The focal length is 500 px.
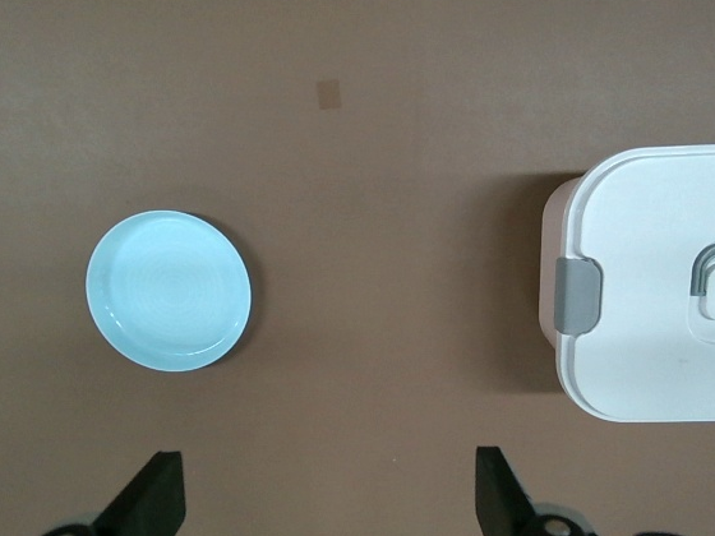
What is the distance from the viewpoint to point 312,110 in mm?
533

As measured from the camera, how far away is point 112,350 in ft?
1.919

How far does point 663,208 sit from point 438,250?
22.8 cm

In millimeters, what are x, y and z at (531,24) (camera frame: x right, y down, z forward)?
(182, -254, 513)

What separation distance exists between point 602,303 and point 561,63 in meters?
0.272

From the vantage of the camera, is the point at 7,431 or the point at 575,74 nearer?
the point at 575,74

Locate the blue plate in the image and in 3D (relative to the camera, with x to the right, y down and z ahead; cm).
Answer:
(170,291), at (-21.4, 2.7, 56.8)

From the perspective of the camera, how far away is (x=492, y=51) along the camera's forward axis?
20.43 inches

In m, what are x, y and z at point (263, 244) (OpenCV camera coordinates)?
(-0.106, -0.026, 0.559)

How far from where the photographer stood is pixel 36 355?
0.588 m

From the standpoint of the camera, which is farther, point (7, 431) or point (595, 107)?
point (7, 431)

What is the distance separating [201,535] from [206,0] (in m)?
0.632

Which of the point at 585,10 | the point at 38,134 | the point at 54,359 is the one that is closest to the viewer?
the point at 585,10

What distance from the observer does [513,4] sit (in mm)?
510

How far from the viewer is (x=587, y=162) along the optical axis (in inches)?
21.10

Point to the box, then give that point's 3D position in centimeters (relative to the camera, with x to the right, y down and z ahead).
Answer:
(668, 281), at (25.5, 1.1, 39.9)

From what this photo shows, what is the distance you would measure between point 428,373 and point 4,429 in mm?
523

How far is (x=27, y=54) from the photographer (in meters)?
0.530

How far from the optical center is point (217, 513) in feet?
2.034
